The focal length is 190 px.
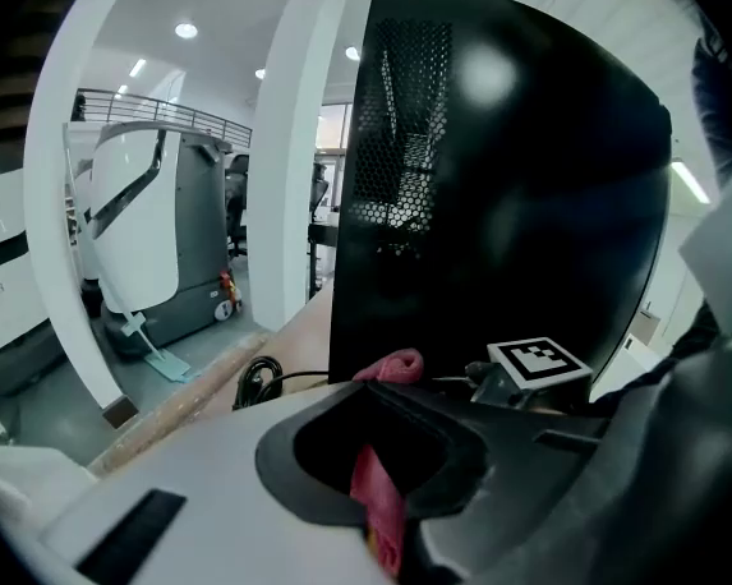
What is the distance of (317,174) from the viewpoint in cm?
177.3

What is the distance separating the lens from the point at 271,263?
2.997 ft

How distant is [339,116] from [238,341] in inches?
284.78

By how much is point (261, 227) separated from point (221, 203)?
313 mm

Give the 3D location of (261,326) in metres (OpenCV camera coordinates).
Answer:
(-0.643, 0.212, 1.093)

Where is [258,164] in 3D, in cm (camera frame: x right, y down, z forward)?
(-50.8, -60.9, 73.7)

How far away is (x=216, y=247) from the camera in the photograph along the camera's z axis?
2.926 ft

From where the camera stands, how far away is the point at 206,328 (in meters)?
0.939

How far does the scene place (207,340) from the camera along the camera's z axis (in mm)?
869

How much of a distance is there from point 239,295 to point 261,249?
464mm

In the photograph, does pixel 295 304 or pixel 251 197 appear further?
pixel 295 304

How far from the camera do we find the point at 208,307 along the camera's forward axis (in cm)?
93.0

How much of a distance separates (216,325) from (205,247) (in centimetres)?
47.7

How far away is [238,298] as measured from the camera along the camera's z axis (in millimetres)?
1130

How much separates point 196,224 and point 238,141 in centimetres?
719.5

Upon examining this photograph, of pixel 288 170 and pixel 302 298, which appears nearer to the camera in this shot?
pixel 288 170

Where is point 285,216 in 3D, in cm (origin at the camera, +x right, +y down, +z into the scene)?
(-36.8, -34.8, 80.7)

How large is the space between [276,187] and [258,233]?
25.2 cm

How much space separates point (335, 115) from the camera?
491.3 centimetres

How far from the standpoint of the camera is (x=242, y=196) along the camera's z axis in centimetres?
152.6
